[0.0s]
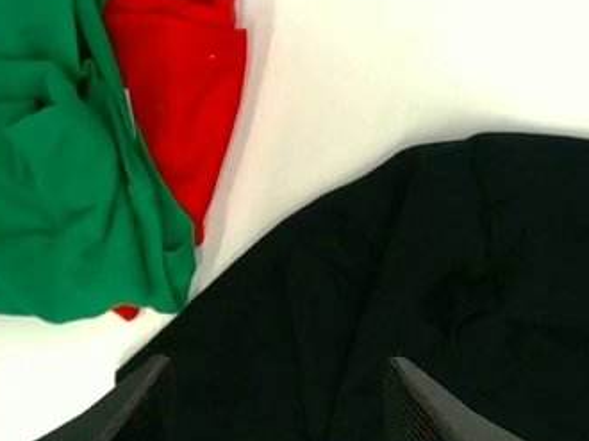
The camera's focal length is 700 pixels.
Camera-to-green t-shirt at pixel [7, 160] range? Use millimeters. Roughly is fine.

419 millimetres

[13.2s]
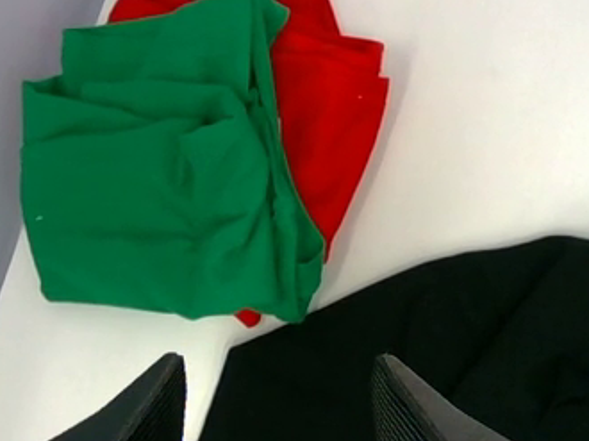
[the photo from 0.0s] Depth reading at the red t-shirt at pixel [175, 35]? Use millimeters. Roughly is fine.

413 millimetres

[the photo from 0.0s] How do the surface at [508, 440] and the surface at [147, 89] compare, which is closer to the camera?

The surface at [508, 440]

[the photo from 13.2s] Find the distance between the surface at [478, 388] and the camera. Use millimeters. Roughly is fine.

448 millimetres

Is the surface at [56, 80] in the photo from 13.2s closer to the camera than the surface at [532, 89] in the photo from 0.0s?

No

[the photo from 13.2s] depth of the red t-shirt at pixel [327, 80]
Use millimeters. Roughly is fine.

476 millimetres

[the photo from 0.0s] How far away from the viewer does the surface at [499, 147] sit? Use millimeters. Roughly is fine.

422 millimetres

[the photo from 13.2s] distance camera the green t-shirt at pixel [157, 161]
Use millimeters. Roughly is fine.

481 millimetres

